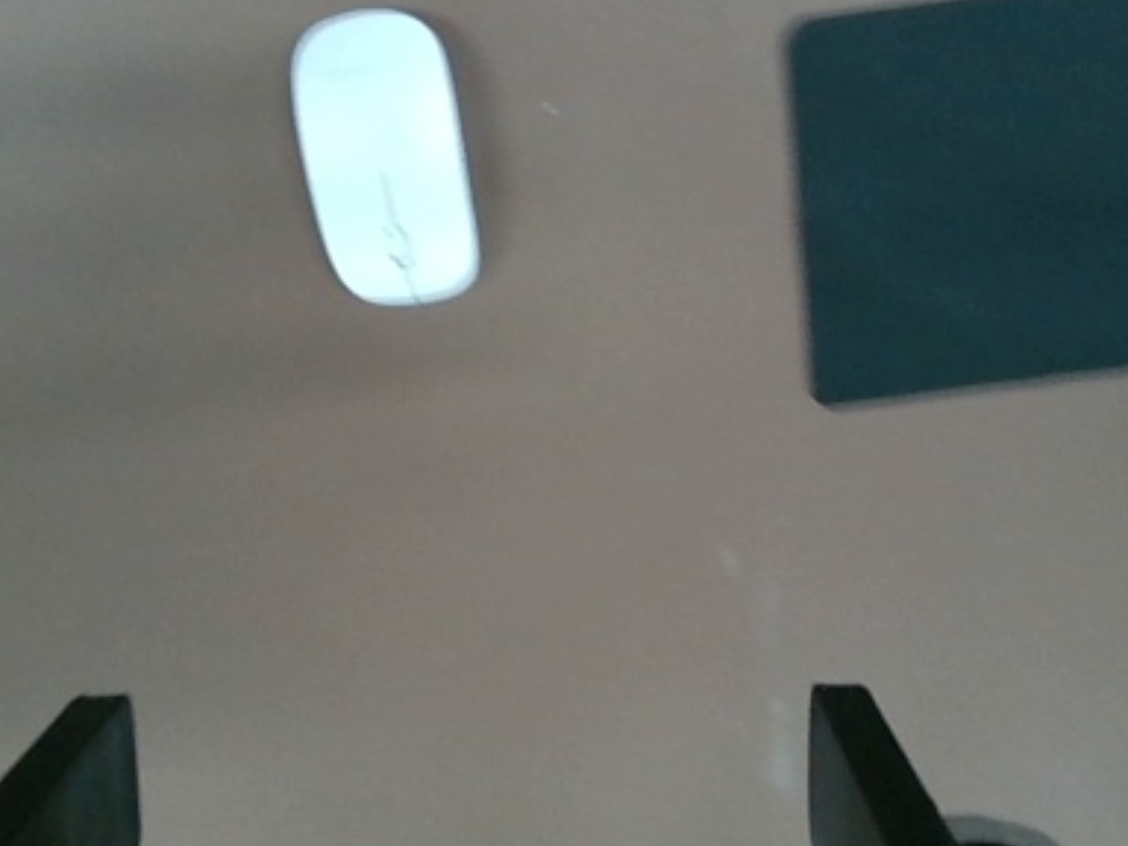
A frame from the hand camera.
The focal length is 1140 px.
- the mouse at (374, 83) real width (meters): 0.06
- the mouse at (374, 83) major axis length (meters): 0.12
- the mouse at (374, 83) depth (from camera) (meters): 0.43
